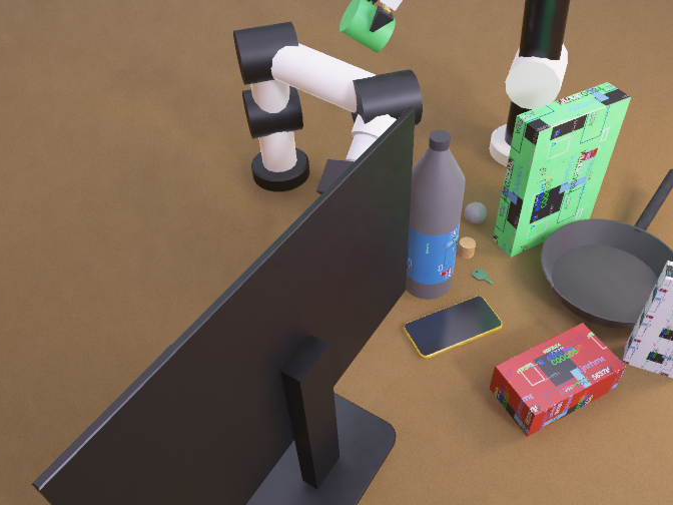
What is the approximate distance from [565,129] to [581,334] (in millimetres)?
318

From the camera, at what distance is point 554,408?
2.803ft

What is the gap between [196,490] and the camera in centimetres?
59.4

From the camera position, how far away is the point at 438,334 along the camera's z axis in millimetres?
1004

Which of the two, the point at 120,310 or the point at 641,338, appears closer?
the point at 641,338

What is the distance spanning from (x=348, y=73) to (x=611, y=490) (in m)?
0.736

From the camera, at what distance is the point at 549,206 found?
42.44 inches

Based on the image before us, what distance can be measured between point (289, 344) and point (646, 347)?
0.582 meters

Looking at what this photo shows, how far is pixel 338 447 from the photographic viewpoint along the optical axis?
84.0 centimetres

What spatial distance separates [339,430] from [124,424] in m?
0.482

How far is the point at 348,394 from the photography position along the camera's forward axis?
3.100 feet

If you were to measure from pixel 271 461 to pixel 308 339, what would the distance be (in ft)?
0.545

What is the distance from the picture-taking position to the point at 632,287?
3.474 feet

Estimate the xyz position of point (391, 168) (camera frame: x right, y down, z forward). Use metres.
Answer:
(0.062, -0.095, 0.701)

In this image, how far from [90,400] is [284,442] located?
0.386 metres

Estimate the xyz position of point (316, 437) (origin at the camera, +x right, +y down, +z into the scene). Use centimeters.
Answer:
(-2.4, 22.5, 75.1)

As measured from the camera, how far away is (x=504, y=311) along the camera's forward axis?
1.041m

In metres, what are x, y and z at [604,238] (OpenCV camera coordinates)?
(0.496, -0.025, 1.127)

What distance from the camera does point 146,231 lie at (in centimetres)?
121.8
